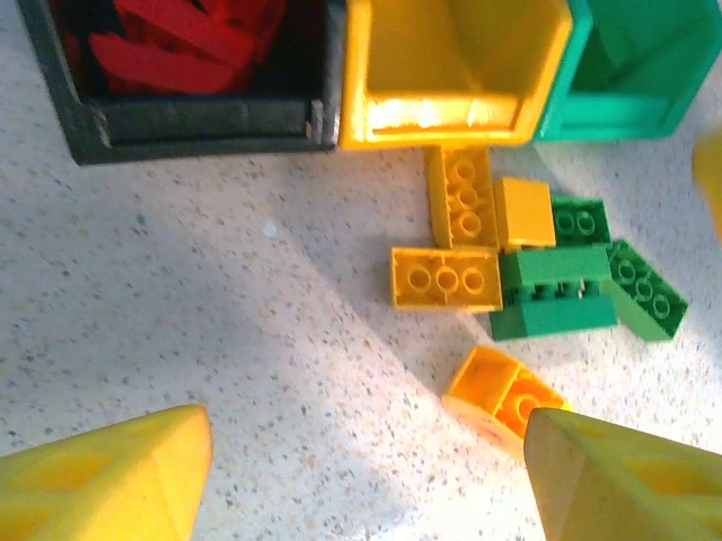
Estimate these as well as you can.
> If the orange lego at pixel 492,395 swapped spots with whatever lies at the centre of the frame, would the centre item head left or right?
right
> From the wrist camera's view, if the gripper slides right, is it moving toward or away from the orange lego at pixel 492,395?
toward
